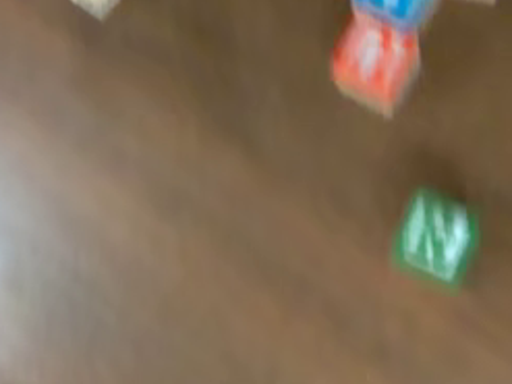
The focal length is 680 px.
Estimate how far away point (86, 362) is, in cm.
35.7
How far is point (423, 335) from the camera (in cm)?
32.0
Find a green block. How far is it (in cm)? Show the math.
Location: (436, 241)
Opposite edges: (404, 223), (473, 251)
Apparent size = sqrt((473 - 404)^2 + (251 - 223)^2) = 74 px
Real size: about 3.2 cm
Depth = focal length * real size / apparent size = 680 * 3.2 / 74 = 29.4 cm
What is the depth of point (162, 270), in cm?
34.8
